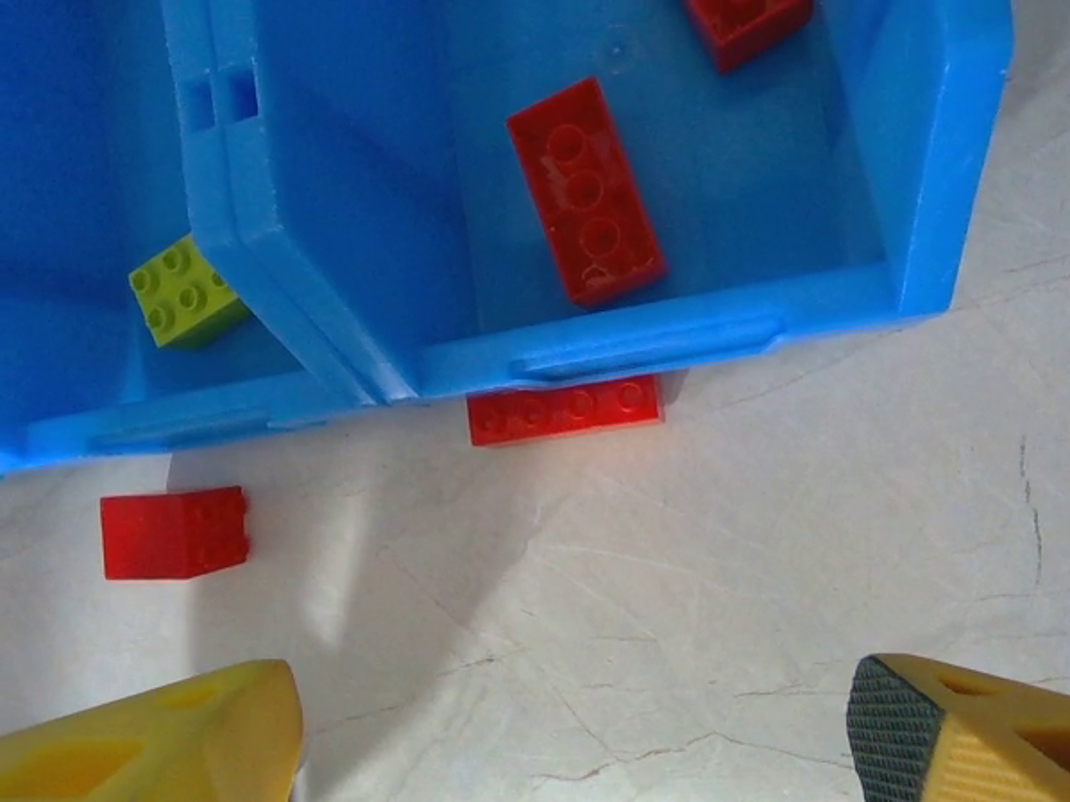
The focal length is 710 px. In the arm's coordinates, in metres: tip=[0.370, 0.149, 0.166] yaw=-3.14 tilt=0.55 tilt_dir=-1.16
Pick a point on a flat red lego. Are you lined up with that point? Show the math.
Flat red lego: at (564, 409)
Spot straight below the gripper: (678, 549)
Offset right in the image ≈ -0.034 m
Offset up in the image ≈ 0.047 m
Image right, in the arm's axes = (cos(yaw), sin(yaw)) = (cos(-3.14), sin(-3.14)) = (-1.000, -0.002)
Image up, in the arm's axes = (-sin(yaw), cos(yaw)) = (0.002, -1.000)
Move = offset right * image right + offset up * image up = -0.034 * (-1.000, -0.002) + 0.047 * (0.002, -1.000) = (0.034, -0.047) m
New position = tip + move = (0.370, 0.149) + (0.034, -0.047) = (0.404, 0.102) m
Distance to move = sqrt(0.034^2 + (-0.047)^2) = 0.058 m
Lined up (within 0.02 m)? 0.058 >= 0.02, so no
